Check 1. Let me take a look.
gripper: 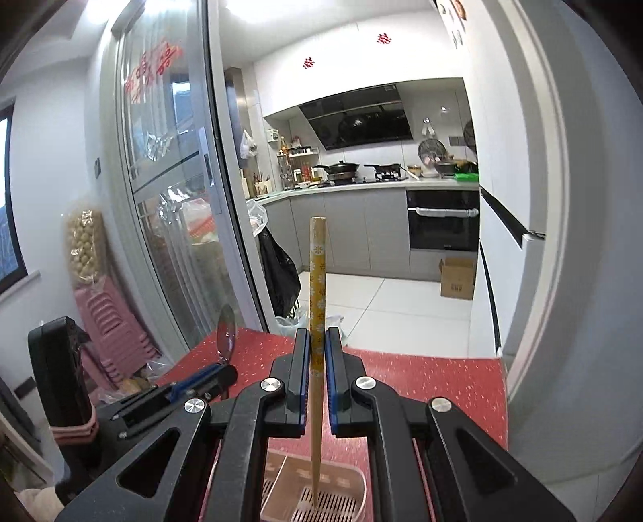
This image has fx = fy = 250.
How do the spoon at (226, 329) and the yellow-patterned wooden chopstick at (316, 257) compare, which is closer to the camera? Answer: yellow-patterned wooden chopstick
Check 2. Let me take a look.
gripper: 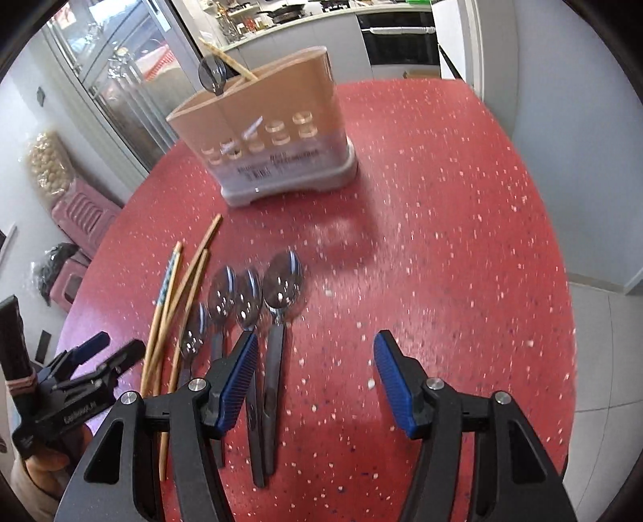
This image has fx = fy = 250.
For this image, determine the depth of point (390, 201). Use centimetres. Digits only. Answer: 20.6
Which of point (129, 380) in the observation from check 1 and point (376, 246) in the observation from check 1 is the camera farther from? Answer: point (376, 246) in the observation from check 1
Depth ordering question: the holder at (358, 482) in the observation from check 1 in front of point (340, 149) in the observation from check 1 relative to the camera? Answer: Yes
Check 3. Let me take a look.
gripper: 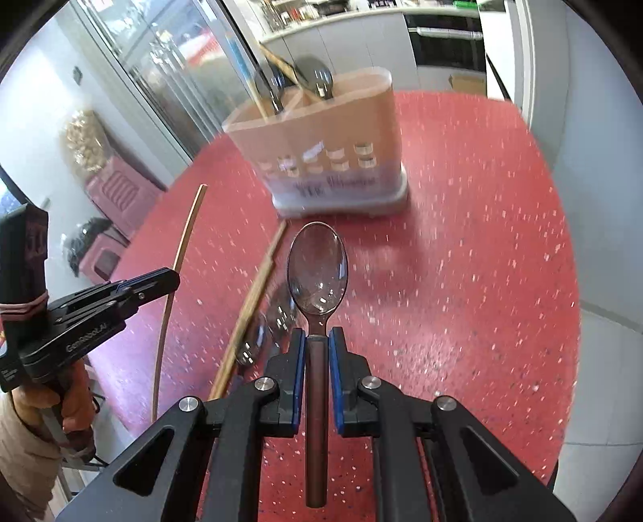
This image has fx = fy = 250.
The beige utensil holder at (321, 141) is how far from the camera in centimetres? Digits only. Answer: 19.0
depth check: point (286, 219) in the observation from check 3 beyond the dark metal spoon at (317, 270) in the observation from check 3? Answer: Yes
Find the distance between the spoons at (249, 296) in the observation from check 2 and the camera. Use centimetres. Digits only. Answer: 18.2
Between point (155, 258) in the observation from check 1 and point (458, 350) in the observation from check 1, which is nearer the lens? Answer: point (155, 258) in the observation from check 1
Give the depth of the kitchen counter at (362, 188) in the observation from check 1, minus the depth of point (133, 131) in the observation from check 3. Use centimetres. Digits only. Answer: 96.4
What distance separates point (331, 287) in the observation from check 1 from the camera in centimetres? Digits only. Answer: 204.8
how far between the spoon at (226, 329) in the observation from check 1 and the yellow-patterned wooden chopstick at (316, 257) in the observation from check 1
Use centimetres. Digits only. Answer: 13.0
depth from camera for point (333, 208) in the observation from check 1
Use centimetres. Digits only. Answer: 197.9
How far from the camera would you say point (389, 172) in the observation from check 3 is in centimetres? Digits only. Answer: 21.9
